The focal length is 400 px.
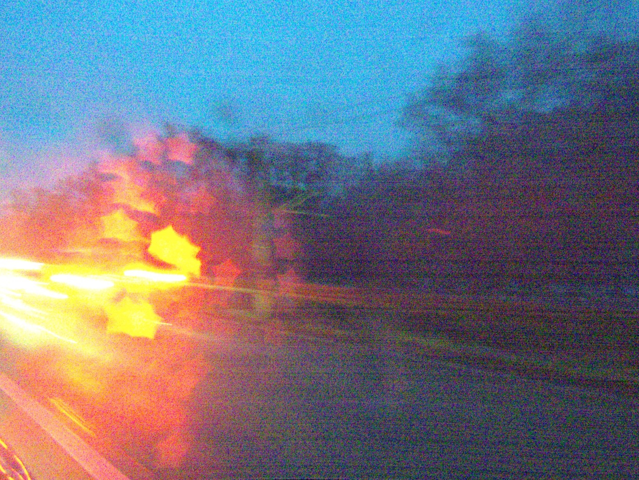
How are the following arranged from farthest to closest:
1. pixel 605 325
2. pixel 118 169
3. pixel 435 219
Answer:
pixel 118 169 → pixel 435 219 → pixel 605 325

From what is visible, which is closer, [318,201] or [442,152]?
[442,152]

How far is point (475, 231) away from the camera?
86.9 feet

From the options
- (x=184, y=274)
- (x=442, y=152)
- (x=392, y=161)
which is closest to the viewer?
(x=184, y=274)

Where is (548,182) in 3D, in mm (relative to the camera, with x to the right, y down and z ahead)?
(13534, -3324, 24074)

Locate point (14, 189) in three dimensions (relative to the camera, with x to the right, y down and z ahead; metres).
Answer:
(-59.11, -9.59, 75.00)

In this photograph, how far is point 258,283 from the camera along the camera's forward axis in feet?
26.2

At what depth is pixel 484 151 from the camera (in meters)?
31.5

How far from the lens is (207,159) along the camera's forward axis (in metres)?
48.7

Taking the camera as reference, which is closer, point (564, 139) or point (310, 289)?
point (310, 289)

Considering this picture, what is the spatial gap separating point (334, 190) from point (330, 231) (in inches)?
648

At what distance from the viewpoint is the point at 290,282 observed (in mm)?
7537

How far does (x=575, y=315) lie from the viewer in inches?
185

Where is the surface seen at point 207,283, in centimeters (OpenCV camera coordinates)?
(-169, 63, 597)

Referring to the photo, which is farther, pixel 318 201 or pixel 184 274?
pixel 318 201

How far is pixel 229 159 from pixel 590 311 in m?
47.7

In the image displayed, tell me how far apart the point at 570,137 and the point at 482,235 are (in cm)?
806

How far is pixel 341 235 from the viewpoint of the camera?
37.4 meters

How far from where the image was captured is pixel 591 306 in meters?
4.58

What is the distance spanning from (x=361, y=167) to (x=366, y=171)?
1168 mm

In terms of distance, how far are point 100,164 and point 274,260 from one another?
121ft

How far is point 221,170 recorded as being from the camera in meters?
46.6

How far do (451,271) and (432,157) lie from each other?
10.1m
